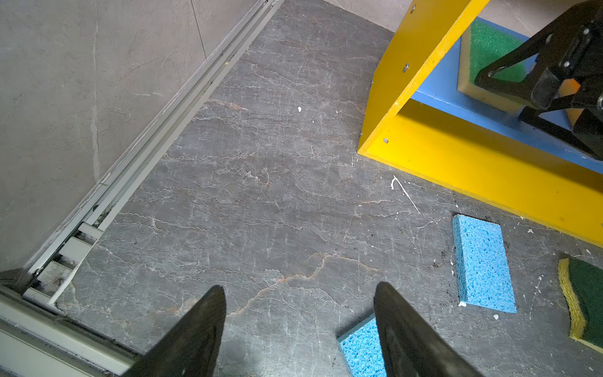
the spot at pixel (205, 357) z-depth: 79 millimetres
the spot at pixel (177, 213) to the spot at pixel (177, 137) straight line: 116 millimetres
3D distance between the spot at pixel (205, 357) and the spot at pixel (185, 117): 346 millimetres
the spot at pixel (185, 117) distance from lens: 346 millimetres
